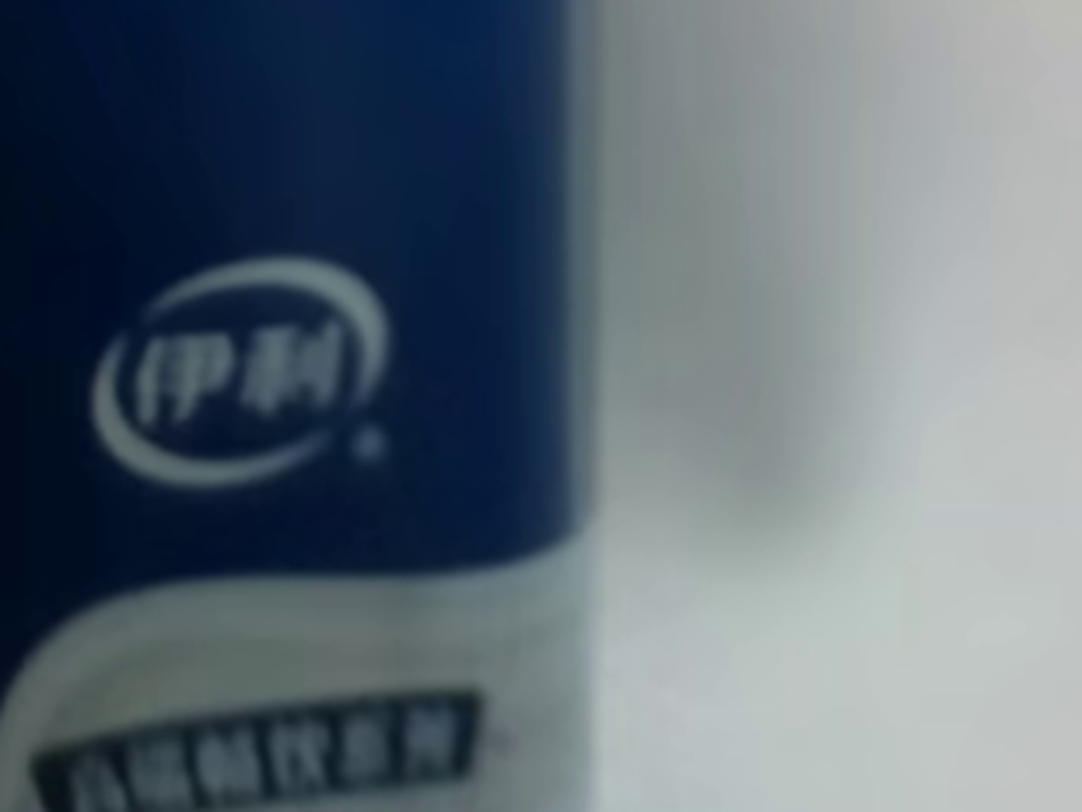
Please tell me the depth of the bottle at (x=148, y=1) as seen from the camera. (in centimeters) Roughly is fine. The camera is 10 centimeters from the bottle at (x=148, y=1).
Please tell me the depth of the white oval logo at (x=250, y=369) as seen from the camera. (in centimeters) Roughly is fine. The camera is 10 centimeters from the white oval logo at (x=250, y=369).
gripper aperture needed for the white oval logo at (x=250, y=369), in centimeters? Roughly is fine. It's about 1 centimeter across.
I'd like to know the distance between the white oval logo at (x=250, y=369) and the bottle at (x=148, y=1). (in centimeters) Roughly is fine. About 2 centimeters.
